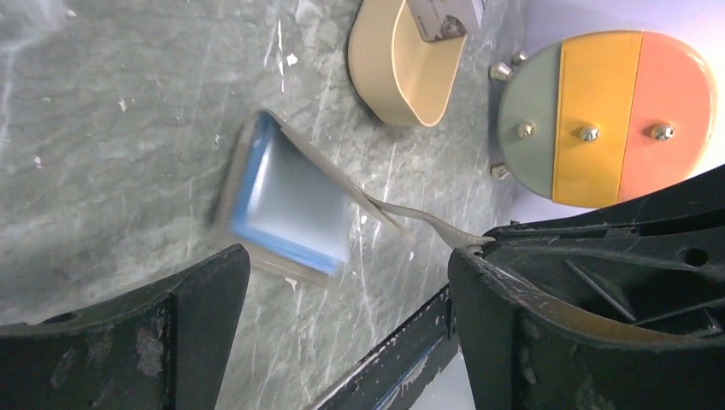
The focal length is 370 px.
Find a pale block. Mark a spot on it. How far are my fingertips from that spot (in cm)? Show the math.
Where the fingertips would meet: pixel (346, 250), depth ≈ 14.9 cm
Pale block: pixel (439, 17), depth ≈ 32.3 cm
Ahead = object depth - fingertip depth = 32.3 - 14.9 = 17.4 cm
Right of the fingertips ≈ 7.5 cm
Down from the fingertips ≈ -18.5 cm
Distance = √(ahead² + right² + down²) = √(17.4² + 7.5² + (-18.5)²) = 26.5 cm
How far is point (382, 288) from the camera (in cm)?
36.1
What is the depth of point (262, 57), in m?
0.212
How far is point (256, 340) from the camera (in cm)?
23.7
